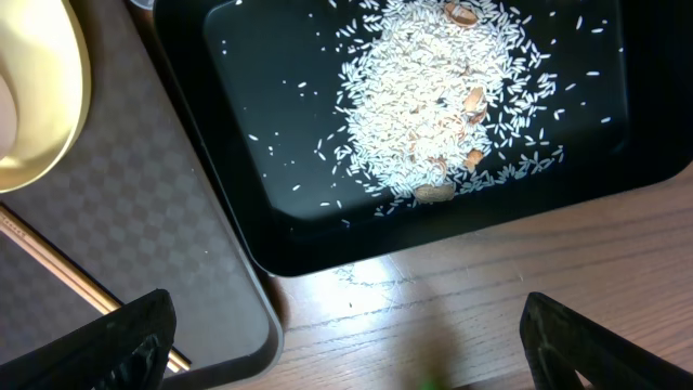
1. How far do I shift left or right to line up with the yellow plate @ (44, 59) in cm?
left: 19.9 centimeters
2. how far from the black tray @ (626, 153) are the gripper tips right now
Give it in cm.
24.6 centimeters
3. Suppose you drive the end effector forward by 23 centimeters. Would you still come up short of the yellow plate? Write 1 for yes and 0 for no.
0
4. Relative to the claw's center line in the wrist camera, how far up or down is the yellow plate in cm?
up: 5.6 centimeters
